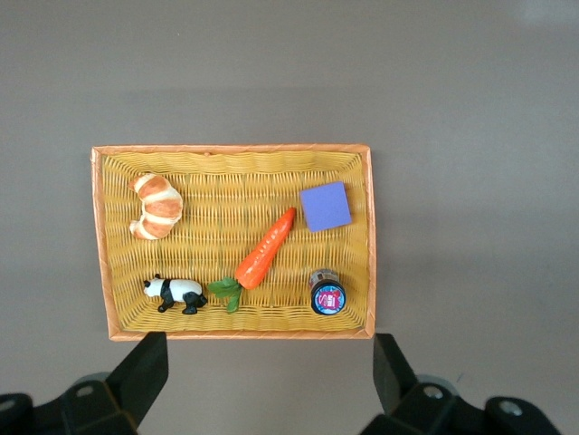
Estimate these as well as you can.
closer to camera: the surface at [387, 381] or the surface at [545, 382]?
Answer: The surface at [387, 381].
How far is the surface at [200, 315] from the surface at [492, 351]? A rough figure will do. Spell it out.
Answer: Forty-nine centimetres.
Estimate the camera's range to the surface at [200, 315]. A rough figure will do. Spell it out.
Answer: Fifty-five centimetres.
